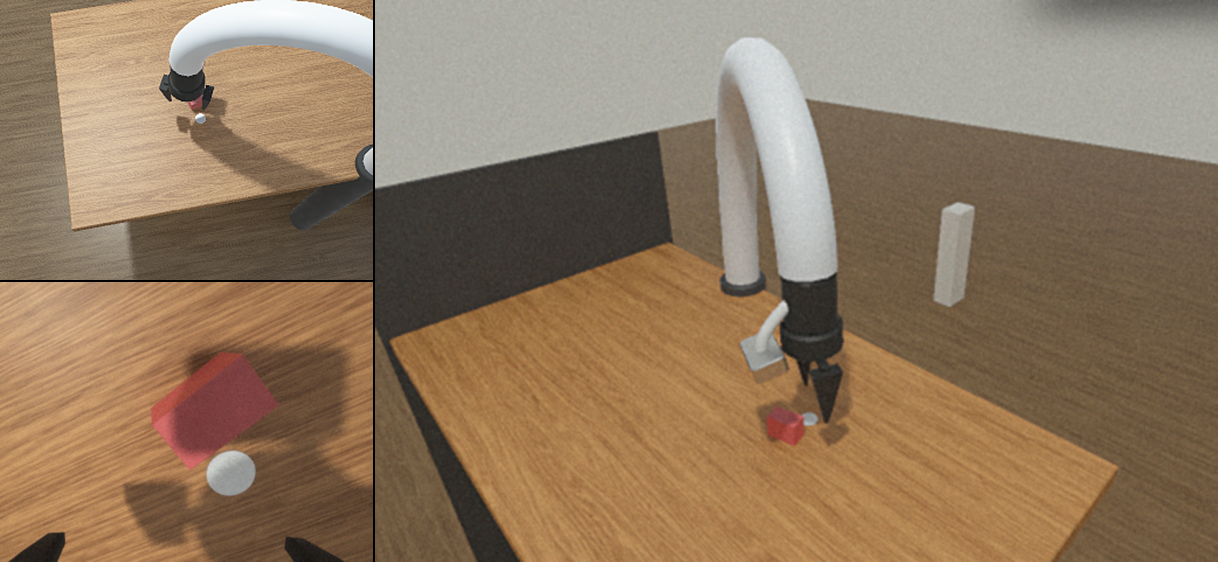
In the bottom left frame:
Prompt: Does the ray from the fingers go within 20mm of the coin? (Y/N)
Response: N

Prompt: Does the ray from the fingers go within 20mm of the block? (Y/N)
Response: N

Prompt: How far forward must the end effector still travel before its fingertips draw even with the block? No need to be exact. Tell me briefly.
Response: Roughly 23mm.

